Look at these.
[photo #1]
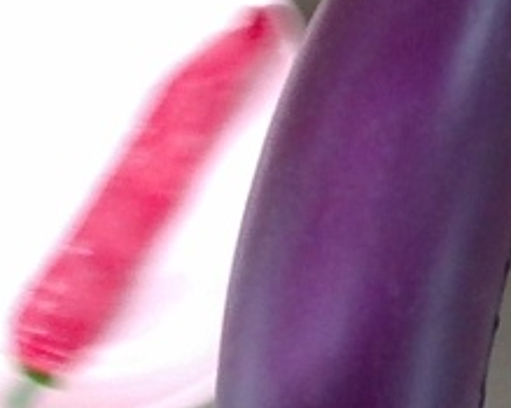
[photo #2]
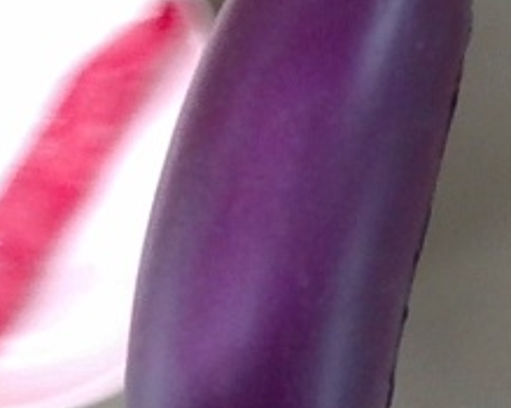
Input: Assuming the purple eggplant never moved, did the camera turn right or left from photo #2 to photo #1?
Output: Left
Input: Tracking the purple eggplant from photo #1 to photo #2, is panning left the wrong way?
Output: No
